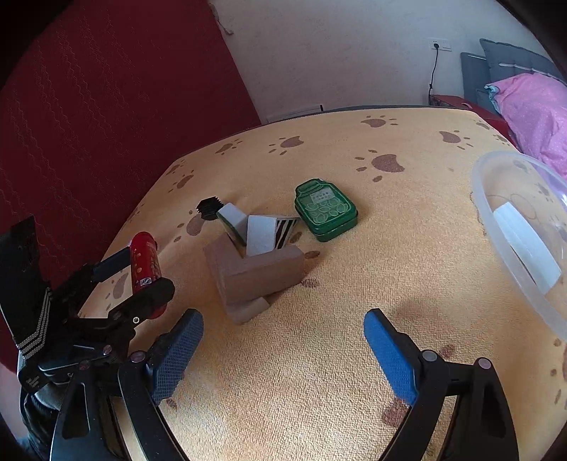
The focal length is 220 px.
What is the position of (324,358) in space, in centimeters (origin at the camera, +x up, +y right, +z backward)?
(-6.9, 2.5, -12.7)

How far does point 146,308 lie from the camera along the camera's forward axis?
121 millimetres

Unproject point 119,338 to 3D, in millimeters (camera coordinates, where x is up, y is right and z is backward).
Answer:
(-52, -97, -94)

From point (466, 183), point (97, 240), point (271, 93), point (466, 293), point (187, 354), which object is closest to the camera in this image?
point (187, 354)

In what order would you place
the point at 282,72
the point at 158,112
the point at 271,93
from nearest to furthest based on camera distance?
the point at 158,112
the point at 282,72
the point at 271,93

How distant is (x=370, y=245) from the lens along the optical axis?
0.167 m

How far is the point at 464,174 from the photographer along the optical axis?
0.581 feet

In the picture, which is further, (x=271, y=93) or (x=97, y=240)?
(x=271, y=93)

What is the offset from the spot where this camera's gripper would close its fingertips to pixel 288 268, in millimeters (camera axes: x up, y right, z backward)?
(24, 2, -25)

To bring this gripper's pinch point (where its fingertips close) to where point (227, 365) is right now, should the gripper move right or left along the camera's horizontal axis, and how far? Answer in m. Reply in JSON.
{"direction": "left", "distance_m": 0.044}

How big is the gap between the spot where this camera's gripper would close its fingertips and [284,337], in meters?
0.029

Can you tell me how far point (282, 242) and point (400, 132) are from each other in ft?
0.831

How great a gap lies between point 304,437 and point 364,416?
3.9cm

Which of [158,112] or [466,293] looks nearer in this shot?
[466,293]

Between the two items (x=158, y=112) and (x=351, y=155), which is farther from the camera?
(x=158, y=112)

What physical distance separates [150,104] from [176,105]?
0.441 ft

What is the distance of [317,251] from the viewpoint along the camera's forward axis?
0.592 feet

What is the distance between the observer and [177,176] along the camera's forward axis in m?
0.426

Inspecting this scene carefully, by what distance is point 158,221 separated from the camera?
321 mm

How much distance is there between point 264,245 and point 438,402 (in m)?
0.164

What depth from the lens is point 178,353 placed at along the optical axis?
0.080 metres

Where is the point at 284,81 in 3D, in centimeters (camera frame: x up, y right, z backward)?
(113.4, -0.3, -115.0)

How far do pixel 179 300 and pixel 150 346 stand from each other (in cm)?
5.9

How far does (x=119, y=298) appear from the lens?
0.768 ft

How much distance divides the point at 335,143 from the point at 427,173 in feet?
0.470

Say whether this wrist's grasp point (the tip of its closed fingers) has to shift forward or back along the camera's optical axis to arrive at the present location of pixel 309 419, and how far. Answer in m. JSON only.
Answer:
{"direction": "back", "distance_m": 0.025}

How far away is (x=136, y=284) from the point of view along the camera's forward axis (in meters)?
0.139
